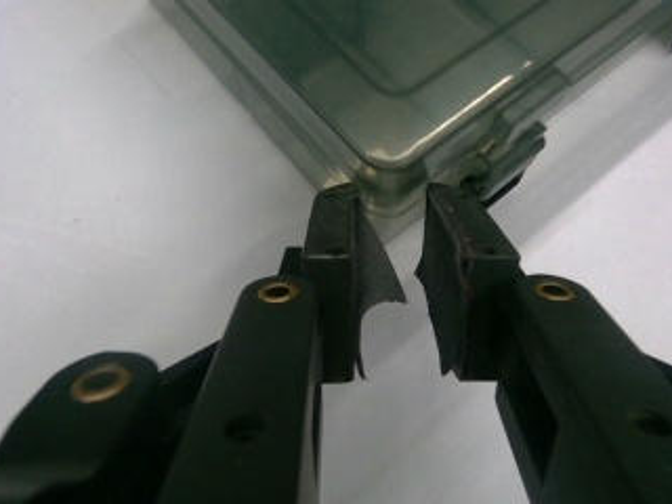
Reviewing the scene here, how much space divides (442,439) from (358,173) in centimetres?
7.6

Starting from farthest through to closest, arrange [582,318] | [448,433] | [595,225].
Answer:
[595,225]
[448,433]
[582,318]

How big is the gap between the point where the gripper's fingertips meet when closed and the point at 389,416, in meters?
0.051

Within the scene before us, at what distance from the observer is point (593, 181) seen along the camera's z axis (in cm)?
14.6

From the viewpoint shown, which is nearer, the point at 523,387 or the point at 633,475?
the point at 633,475

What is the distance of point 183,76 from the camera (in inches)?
6.16

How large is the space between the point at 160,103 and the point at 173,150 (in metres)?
0.018

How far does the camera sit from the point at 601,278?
0.135 meters

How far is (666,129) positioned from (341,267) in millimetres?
147

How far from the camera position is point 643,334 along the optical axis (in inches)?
5.11

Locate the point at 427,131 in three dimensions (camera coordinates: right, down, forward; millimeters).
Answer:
(19, -25, 94)

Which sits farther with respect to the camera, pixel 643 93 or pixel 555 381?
pixel 643 93

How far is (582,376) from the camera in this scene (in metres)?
0.056

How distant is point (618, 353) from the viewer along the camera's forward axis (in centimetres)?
5.9

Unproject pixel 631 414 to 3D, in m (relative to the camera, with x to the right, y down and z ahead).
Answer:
(0.034, 0.019, 0.050)

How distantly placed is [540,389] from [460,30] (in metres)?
0.084

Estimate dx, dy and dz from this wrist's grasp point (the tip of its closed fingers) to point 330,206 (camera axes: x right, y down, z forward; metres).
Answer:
(-0.013, -0.005, -0.010)

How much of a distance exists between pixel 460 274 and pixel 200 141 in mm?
102

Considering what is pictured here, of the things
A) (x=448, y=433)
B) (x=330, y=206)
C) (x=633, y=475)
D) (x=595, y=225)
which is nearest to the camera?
(x=633, y=475)

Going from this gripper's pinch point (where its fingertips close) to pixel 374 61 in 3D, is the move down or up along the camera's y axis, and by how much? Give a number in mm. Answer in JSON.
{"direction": "up", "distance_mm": 35}

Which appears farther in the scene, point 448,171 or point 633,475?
point 448,171

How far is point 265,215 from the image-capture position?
140mm

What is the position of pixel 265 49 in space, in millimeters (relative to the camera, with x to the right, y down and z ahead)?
(-16, -46, 104)

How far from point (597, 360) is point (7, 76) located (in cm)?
18.5

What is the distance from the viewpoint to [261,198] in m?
0.142

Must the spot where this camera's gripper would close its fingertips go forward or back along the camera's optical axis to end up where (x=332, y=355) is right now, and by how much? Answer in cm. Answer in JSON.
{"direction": "back", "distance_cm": 2.4}

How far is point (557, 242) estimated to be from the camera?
13.9 centimetres
